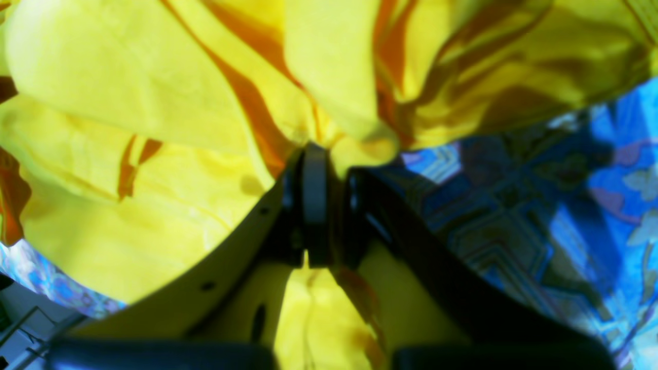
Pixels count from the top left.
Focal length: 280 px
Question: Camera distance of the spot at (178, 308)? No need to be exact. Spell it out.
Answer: fifty-one millimetres

